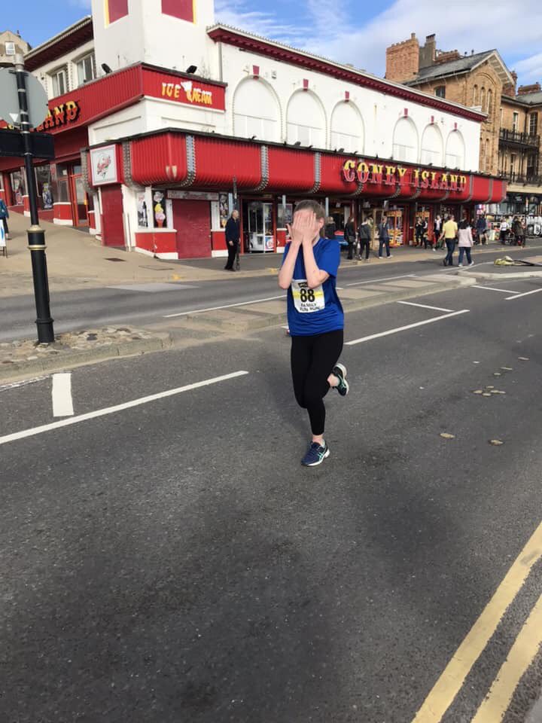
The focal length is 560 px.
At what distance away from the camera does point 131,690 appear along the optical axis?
215cm

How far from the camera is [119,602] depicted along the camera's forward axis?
2650mm

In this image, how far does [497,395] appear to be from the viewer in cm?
589

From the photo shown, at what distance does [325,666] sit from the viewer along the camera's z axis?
227 centimetres

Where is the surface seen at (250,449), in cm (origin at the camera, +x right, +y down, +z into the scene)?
(-16, 70, 446)

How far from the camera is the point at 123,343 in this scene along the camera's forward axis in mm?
7719

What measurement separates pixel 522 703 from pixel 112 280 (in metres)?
17.0

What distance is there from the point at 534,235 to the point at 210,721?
180 ft

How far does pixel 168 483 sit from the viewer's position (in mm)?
3873

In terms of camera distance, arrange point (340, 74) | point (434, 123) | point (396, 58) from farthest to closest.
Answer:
point (396, 58)
point (434, 123)
point (340, 74)

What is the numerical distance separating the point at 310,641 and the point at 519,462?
8.47 ft

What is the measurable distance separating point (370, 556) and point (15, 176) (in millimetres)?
38169

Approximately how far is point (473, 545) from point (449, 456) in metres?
1.29

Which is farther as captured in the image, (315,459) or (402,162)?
(402,162)

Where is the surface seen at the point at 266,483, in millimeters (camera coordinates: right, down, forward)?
(-28, 842, 3865)

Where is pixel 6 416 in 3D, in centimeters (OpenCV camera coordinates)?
(-245, 51, 519)

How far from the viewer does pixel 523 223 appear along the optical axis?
42406 millimetres

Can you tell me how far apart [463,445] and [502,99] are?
57.0m

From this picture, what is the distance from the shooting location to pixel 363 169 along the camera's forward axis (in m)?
30.6

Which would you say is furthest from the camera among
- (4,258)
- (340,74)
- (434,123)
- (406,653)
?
(434,123)

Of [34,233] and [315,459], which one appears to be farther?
[34,233]

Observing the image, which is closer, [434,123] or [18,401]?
[18,401]

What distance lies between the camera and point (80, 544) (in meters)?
3.12
